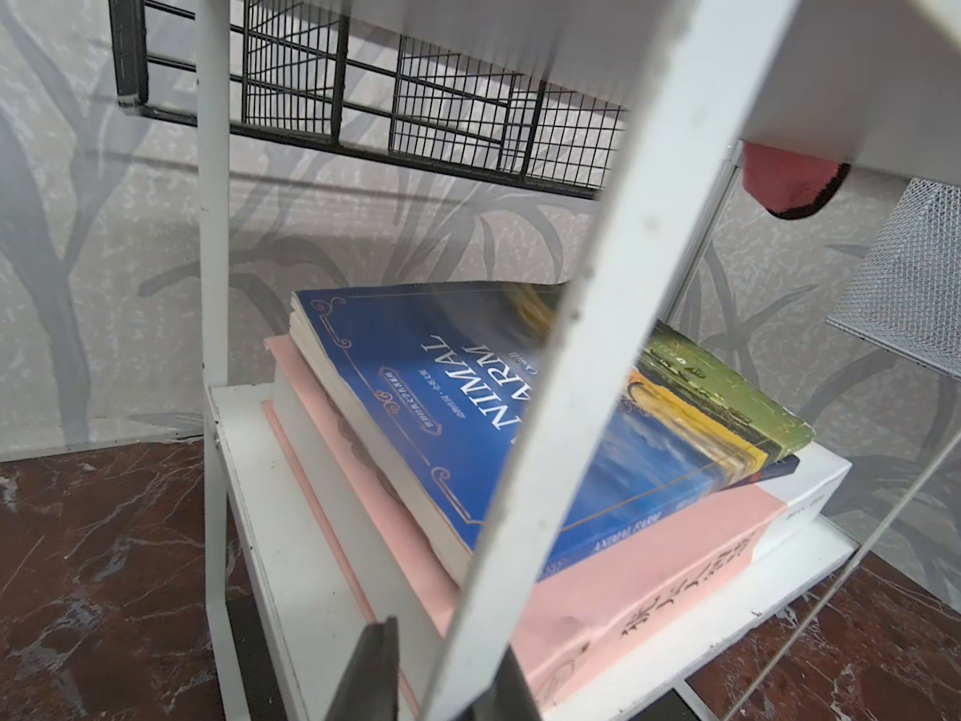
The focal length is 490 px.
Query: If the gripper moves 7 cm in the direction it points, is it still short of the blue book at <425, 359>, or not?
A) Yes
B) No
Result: A)
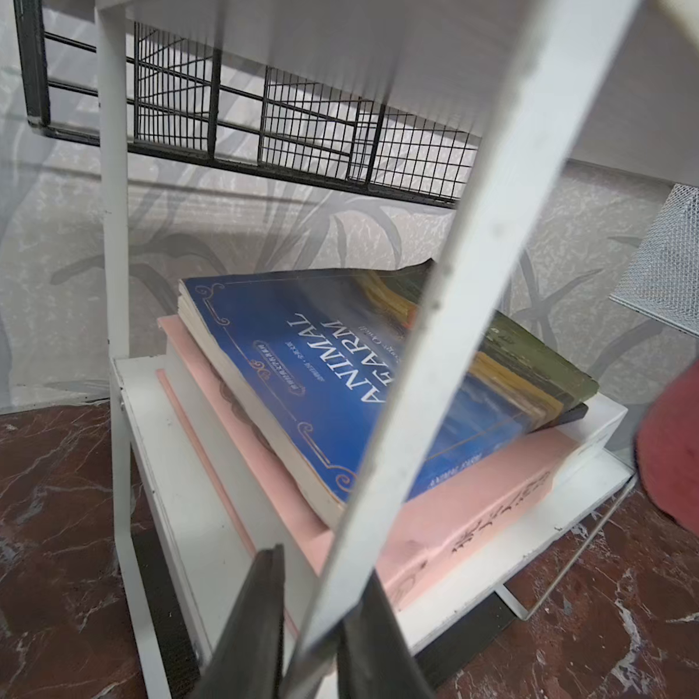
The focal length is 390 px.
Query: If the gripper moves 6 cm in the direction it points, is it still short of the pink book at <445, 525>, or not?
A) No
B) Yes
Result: A)
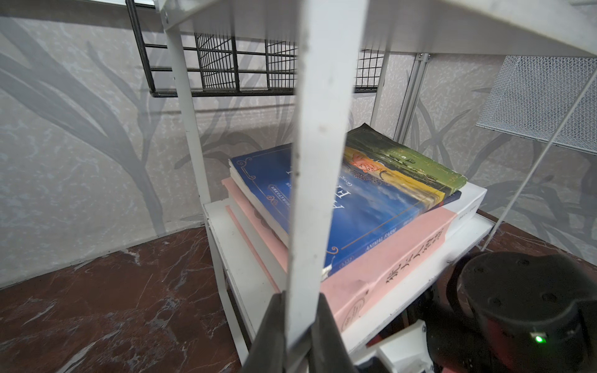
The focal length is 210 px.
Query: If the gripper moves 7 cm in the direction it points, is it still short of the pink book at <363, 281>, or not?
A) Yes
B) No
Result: B)
